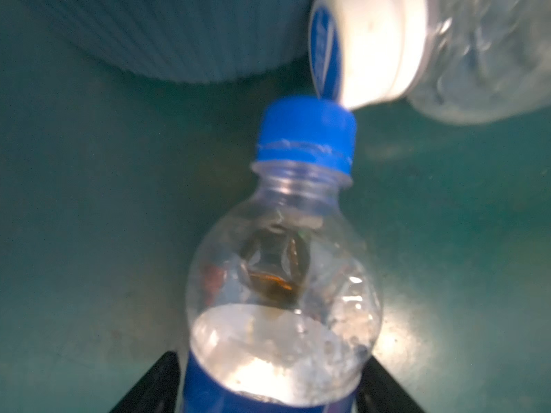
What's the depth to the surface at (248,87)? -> 10.7 cm
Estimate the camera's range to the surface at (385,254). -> 11.4 cm
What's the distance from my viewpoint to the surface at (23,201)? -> 10.2 cm
